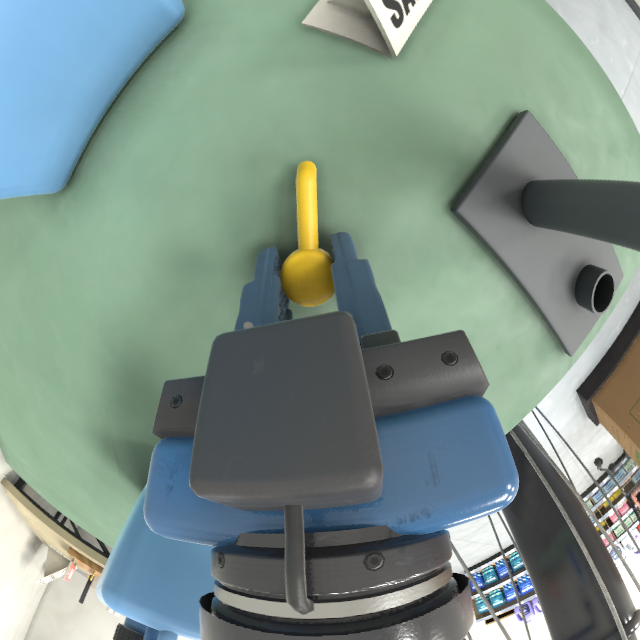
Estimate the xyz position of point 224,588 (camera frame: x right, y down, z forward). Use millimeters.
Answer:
(-20, 57, 38)

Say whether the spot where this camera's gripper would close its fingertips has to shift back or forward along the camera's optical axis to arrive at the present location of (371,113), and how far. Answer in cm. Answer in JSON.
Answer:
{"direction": "back", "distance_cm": 2.4}

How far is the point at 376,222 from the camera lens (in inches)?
6.13

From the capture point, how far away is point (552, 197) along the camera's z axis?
107mm

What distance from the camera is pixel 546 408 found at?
1156 millimetres

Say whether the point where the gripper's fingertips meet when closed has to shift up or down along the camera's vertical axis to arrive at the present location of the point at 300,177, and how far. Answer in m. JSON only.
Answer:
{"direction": "up", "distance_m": 0.035}

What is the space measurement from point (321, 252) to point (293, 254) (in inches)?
0.54

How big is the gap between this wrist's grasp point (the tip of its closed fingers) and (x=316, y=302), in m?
0.03

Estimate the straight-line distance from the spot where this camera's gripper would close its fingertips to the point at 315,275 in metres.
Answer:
0.02

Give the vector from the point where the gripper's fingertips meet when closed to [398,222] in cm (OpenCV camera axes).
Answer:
(5.3, -2.4, 0.1)

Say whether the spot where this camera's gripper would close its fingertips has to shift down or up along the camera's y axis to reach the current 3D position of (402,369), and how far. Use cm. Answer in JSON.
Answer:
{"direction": "down", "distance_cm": 4.6}

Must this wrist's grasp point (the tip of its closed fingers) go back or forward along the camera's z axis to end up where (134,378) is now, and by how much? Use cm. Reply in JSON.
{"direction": "forward", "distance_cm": 4.7}

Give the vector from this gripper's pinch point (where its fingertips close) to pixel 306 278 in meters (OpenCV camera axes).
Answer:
(0.000, 0.013, -0.017)

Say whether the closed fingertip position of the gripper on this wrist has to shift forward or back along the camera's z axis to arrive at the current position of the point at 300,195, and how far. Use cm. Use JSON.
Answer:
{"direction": "back", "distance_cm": 2.8}

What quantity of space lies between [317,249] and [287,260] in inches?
0.63

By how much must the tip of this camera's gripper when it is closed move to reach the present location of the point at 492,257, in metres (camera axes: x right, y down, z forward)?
(0.122, -0.009, 0.006)

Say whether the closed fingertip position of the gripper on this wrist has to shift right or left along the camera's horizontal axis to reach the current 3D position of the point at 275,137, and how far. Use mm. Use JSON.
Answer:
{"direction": "left", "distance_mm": 19}

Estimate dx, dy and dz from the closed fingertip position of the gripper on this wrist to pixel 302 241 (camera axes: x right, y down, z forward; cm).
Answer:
(-0.2, -0.5, -2.1)

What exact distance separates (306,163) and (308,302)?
7.2 centimetres

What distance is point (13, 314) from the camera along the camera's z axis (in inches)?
7.18
